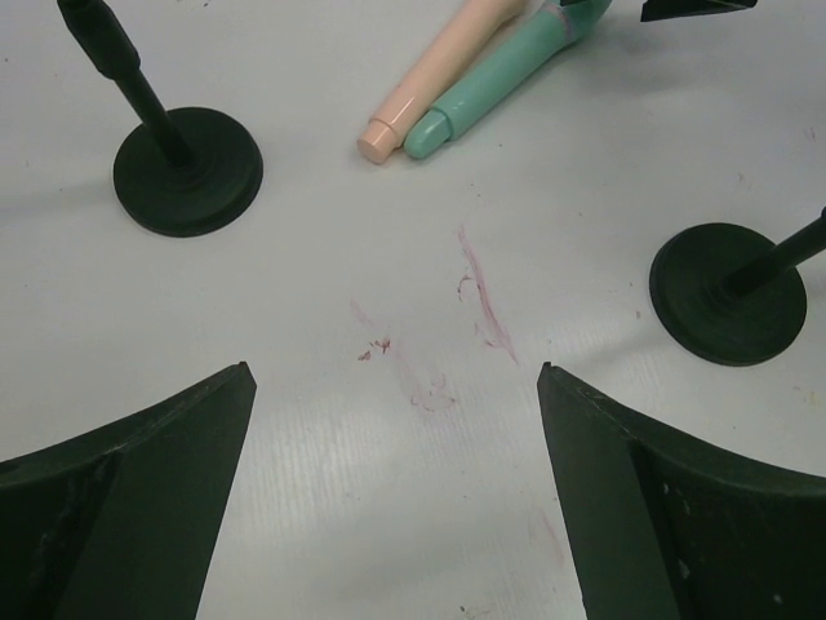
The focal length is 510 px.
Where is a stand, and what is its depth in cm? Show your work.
Location: (727, 287)
Opposite edges: (734, 224), (751, 364)
Span in the image = √((751 - 734)² + (364 - 224)²) = 141 px
Real span ≈ 10.7 cm
Distance = focal length × real span / span in the image = 510 × 10.7 / 141 = 38.7 cm
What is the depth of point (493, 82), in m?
0.398
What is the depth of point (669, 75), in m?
0.442
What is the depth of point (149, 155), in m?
0.378
